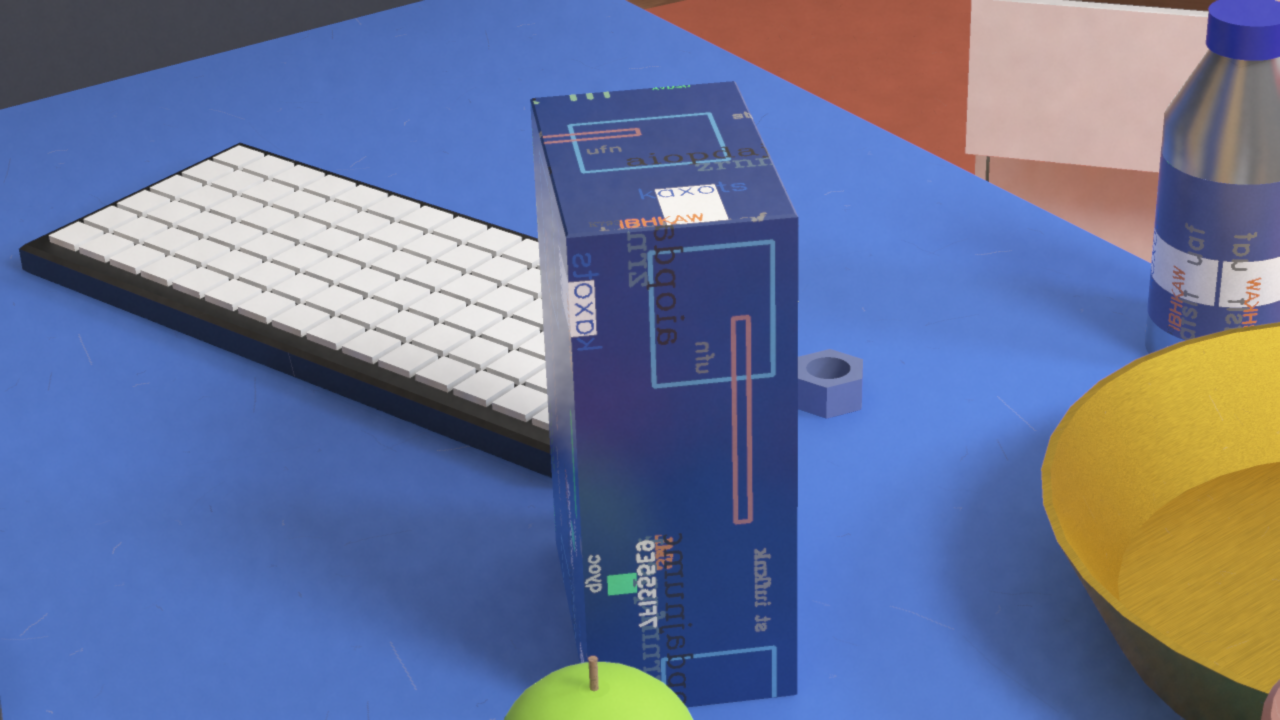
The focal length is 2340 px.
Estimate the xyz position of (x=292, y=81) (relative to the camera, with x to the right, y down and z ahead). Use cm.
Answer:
(-17.5, -14.0, 117.8)

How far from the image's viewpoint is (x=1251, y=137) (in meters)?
0.84

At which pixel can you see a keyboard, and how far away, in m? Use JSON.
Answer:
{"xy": [330, 290], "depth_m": 0.941}

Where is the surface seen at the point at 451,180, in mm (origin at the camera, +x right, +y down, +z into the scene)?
(-86, -82, 1069)

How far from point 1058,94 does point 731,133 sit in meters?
1.48

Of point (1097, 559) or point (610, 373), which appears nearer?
point (610, 373)

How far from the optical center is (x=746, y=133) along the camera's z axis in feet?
2.29

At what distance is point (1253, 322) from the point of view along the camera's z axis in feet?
2.88

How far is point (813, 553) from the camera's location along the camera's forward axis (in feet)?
2.62

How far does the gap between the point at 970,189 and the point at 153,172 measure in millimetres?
375

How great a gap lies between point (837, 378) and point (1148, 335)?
0.13 meters

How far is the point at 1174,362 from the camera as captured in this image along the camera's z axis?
2.691ft

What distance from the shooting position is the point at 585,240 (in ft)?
2.11

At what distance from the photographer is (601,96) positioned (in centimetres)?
72.4

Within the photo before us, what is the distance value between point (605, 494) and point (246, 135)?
495 mm

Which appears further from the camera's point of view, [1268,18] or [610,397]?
[1268,18]

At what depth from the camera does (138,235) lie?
3.249 ft

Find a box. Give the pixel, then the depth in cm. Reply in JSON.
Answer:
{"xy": [672, 385], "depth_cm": 66.8}

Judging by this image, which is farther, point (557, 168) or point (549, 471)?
point (549, 471)
